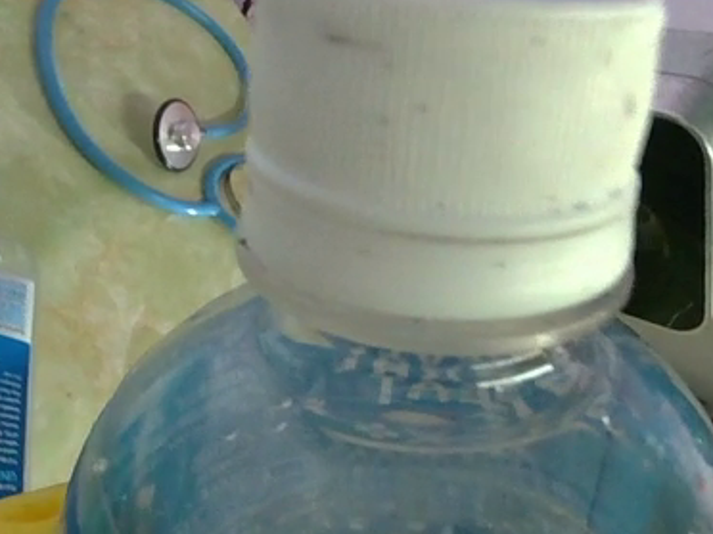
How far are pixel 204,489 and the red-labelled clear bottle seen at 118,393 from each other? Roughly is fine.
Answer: I can't find the red-labelled clear bottle in this picture.
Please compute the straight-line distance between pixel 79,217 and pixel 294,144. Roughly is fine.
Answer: roughly 38 cm
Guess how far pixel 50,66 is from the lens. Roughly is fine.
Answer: roughly 43 cm
